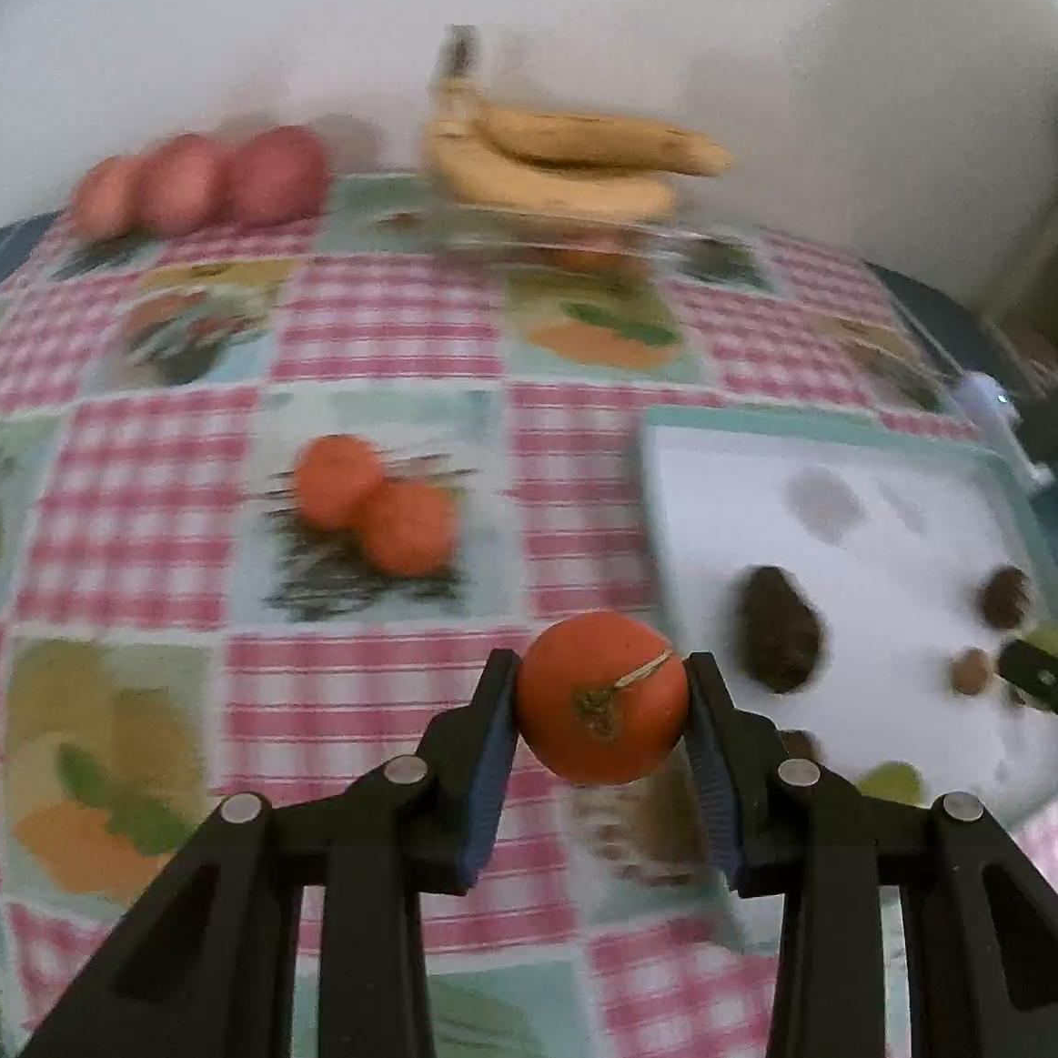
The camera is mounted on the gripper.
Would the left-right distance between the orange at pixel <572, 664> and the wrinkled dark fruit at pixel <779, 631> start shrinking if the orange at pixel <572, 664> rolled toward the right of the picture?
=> Yes.
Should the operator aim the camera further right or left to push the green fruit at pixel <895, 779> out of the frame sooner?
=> Left.
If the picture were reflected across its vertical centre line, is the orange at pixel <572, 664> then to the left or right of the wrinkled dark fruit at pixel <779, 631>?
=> Right.
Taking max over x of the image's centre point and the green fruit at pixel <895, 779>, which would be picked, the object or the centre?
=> The object.
